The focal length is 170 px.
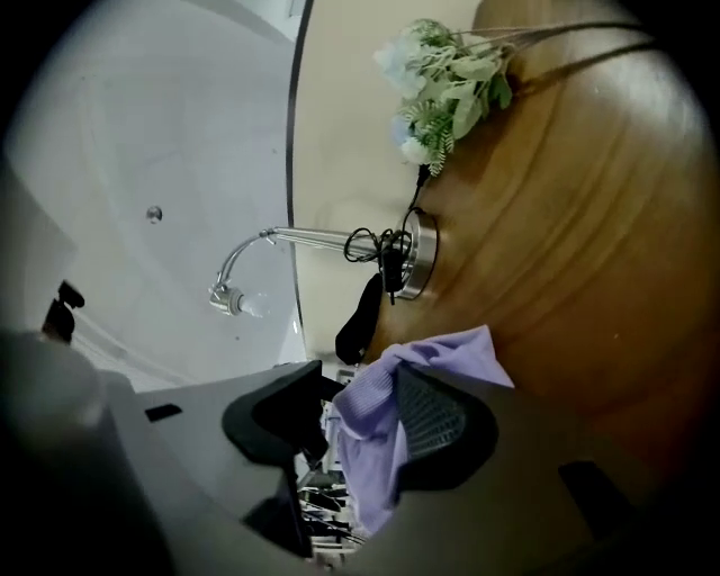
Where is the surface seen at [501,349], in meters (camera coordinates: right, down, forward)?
(0.099, 0.047, 0.093)

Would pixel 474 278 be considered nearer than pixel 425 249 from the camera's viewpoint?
Yes

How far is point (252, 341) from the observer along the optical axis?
381.9 cm

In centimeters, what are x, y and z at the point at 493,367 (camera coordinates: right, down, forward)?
(8.5, 5.5, 8.4)

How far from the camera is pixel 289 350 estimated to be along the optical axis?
4569 millimetres

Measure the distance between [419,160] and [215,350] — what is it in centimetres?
449.6

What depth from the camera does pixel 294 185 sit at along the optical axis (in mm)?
309

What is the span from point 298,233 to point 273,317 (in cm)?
499.3

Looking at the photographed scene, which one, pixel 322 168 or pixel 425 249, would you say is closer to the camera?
pixel 425 249

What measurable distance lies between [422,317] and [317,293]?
1.362ft

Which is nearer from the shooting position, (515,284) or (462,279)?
(515,284)

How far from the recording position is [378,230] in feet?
1.209

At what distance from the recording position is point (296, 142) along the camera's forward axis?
0.246 m

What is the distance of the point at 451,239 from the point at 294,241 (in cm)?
22.6

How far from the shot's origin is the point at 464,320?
5.46 inches

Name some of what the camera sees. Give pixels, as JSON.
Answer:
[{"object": "cloth", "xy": [450, 351]}]

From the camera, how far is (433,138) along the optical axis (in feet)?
0.514

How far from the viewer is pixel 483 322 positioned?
11.6 cm
